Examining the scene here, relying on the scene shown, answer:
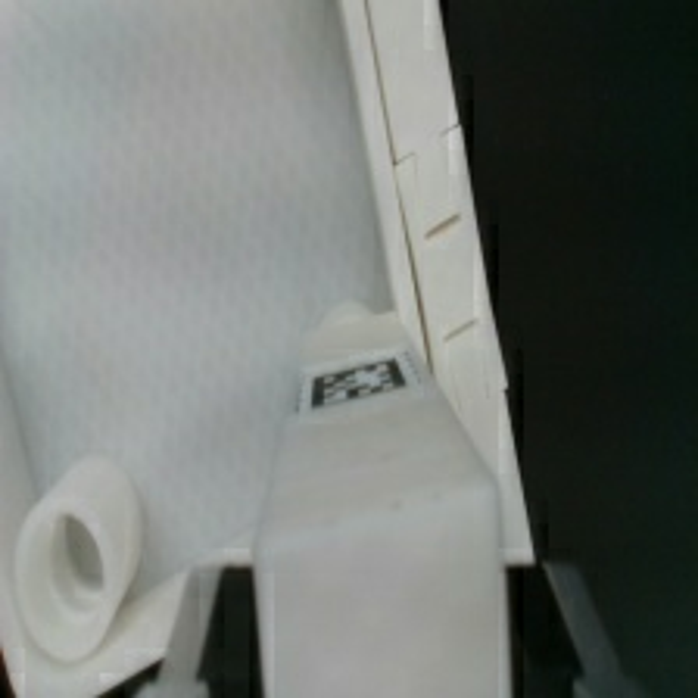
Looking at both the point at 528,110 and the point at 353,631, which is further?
the point at 528,110

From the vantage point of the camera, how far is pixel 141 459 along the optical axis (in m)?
0.186

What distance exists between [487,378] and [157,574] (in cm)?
13.0

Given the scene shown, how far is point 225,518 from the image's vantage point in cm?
19.0

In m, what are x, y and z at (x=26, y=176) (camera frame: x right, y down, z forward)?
(-0.118, -0.034, 0.177)

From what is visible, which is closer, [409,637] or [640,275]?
[409,637]

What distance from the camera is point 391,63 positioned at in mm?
149

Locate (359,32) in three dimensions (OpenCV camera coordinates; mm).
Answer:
(2, -53, 149)

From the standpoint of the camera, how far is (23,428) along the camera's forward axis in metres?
0.184

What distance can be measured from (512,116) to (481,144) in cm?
1.2

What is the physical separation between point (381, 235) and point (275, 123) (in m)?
0.049

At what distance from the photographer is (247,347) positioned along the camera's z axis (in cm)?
18.4

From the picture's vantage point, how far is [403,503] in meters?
0.076

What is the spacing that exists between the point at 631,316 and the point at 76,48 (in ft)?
0.680

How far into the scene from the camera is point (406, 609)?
0.252 ft

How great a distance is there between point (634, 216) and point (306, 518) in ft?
0.511

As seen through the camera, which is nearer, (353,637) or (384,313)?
(353,637)

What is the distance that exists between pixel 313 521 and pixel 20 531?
0.494ft

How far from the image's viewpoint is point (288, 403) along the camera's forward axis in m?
0.185

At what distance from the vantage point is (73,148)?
17.6cm

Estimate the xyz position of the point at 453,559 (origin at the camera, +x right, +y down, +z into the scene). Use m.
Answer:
(0.015, 0.019, 0.076)
